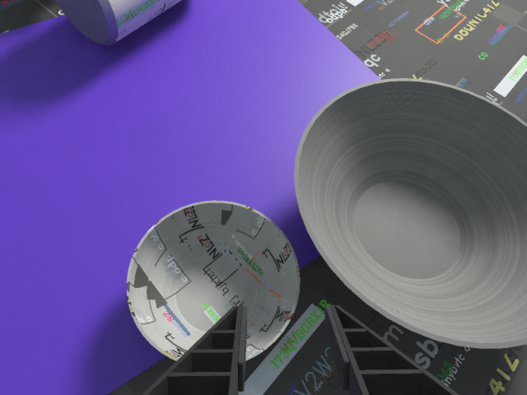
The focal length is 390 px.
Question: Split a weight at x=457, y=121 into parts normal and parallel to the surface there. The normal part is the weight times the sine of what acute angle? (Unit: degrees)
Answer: 40°

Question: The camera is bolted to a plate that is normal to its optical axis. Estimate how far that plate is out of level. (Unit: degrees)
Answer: 30°

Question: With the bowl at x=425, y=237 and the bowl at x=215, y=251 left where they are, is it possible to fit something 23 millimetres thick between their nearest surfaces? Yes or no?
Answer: no

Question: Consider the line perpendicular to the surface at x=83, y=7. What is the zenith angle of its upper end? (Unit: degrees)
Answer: 90°

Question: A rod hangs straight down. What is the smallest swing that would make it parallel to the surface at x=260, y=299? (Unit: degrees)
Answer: 54°

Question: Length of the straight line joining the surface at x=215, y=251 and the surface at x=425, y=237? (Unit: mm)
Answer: 139 millimetres

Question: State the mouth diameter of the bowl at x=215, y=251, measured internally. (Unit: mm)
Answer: 86 millimetres

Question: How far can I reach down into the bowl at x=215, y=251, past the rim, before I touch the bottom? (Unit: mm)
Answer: 30 millimetres

